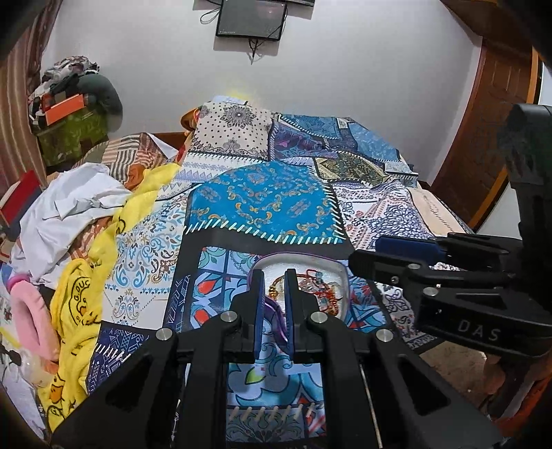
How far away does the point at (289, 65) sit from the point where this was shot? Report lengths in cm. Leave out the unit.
111.7
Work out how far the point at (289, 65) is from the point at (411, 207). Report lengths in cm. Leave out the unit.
130.3
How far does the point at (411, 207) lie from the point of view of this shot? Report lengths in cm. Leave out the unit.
30.2
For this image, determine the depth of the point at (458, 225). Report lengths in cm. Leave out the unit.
34.8
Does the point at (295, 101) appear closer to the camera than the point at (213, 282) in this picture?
no
